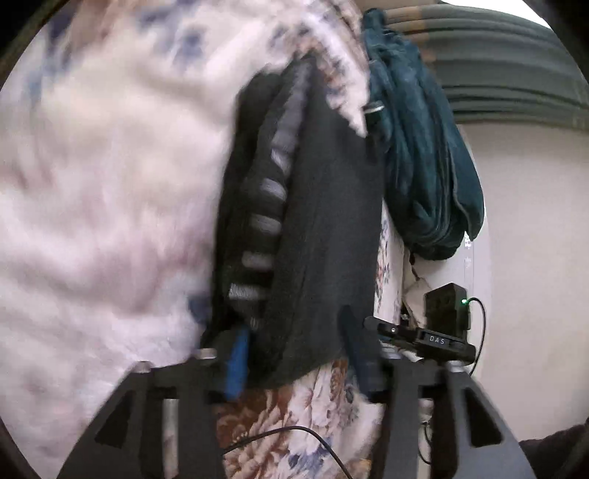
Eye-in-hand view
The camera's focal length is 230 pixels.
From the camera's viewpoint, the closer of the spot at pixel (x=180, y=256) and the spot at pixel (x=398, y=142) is the spot at pixel (x=180, y=256).
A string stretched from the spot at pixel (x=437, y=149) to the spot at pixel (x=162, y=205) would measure 602 mm.
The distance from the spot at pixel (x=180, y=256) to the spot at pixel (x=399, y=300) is 706 mm.
